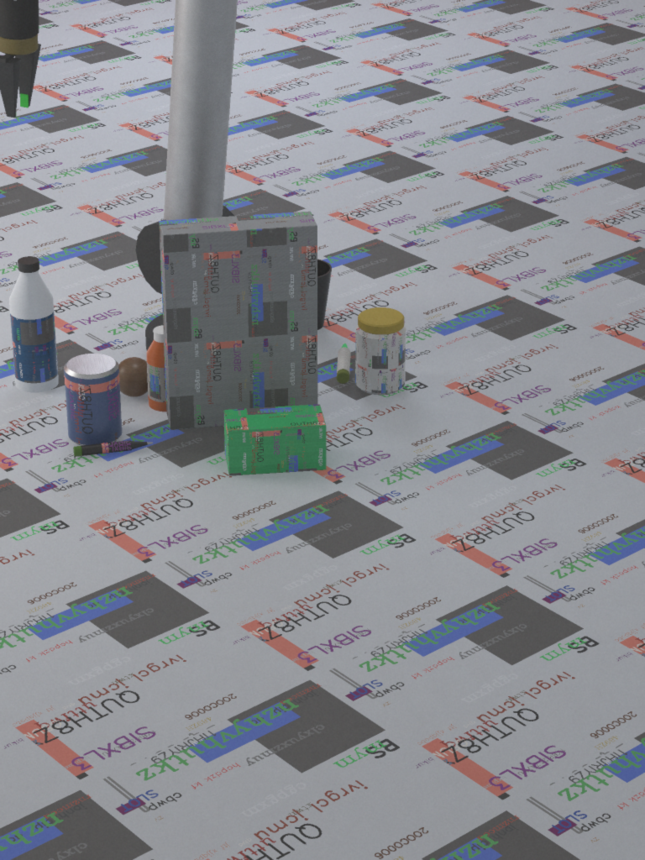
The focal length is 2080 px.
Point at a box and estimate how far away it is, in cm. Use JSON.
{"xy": [238, 315], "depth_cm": 281.7}
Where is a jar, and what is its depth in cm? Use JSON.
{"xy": [380, 351], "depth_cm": 293.9}
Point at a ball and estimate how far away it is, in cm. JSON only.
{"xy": [133, 376], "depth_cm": 293.7}
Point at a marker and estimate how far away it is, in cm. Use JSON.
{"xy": [343, 364], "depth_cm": 302.2}
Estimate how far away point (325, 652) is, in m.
2.385
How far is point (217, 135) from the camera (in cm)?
291.6
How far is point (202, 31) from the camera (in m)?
2.823
